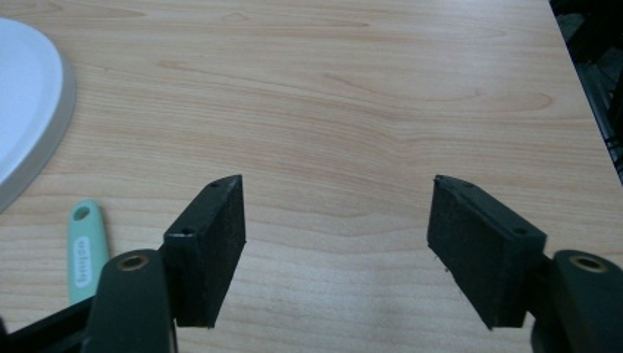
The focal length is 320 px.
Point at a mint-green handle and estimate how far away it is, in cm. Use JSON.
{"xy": [87, 244], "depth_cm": 14.8}
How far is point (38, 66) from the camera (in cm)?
20.7
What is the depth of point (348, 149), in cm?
17.9
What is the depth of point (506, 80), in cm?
20.3
